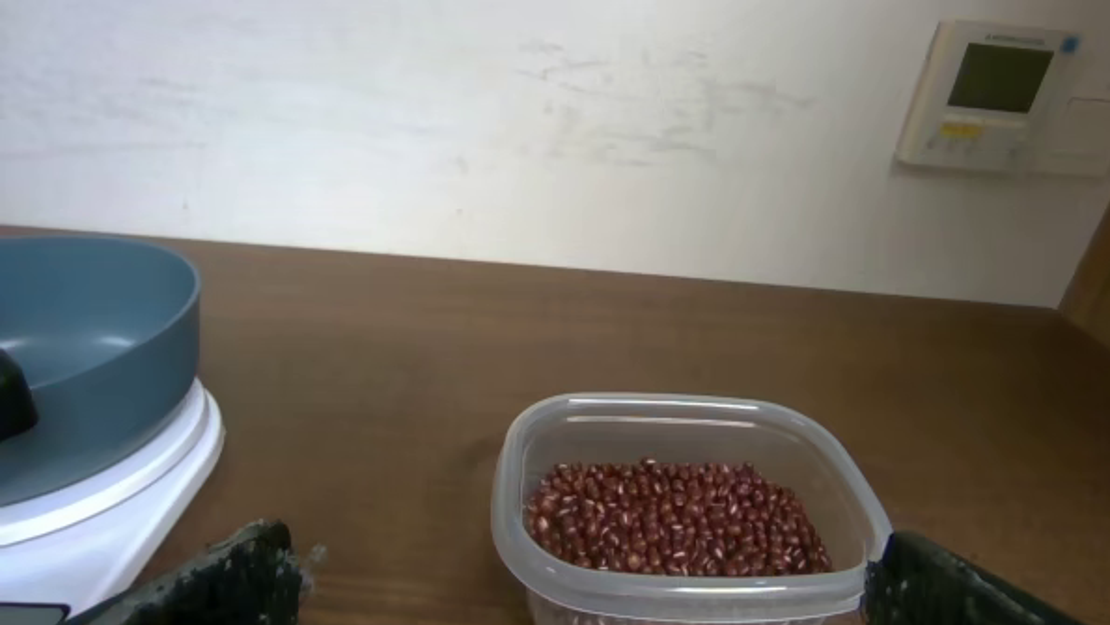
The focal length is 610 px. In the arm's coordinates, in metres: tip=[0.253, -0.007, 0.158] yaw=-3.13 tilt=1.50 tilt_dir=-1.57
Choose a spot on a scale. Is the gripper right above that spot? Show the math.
Scale: at (81, 532)
Where the gripper would land: below the picture
Offset right in the picture ~ -0.212 m
Offset up in the picture ~ 0.120 m
Picture right, in the arm's axes = (cos(yaw), sin(yaw)) = (cos(-3.13), sin(-3.13)) = (-1.000, -0.012)
Picture up, in the arm's axes = (-sin(yaw), cos(yaw)) = (0.012, -1.000)
Move = offset right * picture right + offset up * picture up = -0.212 * (-1.000, -0.012) + 0.120 * (0.012, -1.000) = (0.213, -0.117) m
Goal = tip + move = (0.253, -0.007) + (0.213, -0.117) = (0.466, -0.124) m
Length of the move = sqrt(0.213**2 + (-0.117)**2) = 0.243 m
Lined up (within 0.02 m)? 0.243 >= 0.02, so no
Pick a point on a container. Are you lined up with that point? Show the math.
Container: at (620, 618)
Where the gripper would land: below the picture
Offset right in the picture ~ 0.022 m
Offset up in the picture ~ 0.085 m
Picture right, in the arm's axes = (cos(yaw), sin(yaw)) = (cos(-3.13), sin(-3.13)) = (-1.000, -0.012)
Picture up, in the arm's axes = (-sin(yaw), cos(yaw)) = (0.012, -1.000)
Move = offset right * picture right + offset up * picture up = 0.022 * (-1.000, -0.012) + 0.085 * (0.012, -1.000) = (-0.021, -0.085) m
Goal = tip + move = (0.253, -0.007) + (-0.021, -0.085) = (0.232, -0.092) m
Length of the move = sqrt((-0.021)**2 + (-0.085)**2) = 0.088 m
Lined up (within 0.02 m)? 0.088 >= 0.02, so no
